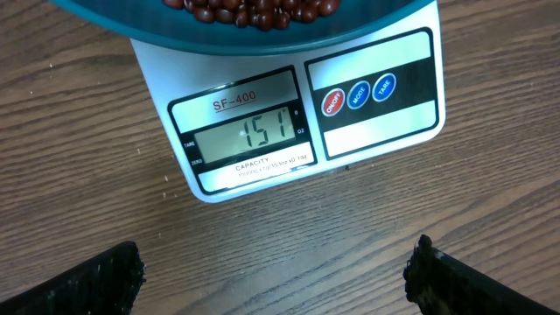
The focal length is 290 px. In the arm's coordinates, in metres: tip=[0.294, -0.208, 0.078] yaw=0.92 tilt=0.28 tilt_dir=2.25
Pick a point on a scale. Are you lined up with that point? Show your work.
Scale: at (376, 122)
Spot straight below the gripper: (270, 186)
Gap right in the image ≈ 0.059 m
Gap up in the image ≈ 0.041 m
Image right, in the arm's axes = (cos(yaw), sin(yaw)) = (cos(0.92), sin(0.92)) = (0.606, 0.796)
Image up, in the arm's axes = (-sin(yaw), cos(yaw)) = (-0.796, 0.606)
Move = gap right × image right + gap up × image up = 0.059 × (0.606, 0.796) + 0.041 × (-0.796, 0.606) = (0.003, 0.072) m
New position = tip + move = (0.294, -0.208) + (0.003, 0.072) = (0.297, -0.136) m
Distance to move = √(0.003² + 0.072²) = 0.072 m
Lined up (within 0.02 m)? 0.072 ≥ 0.02, so no
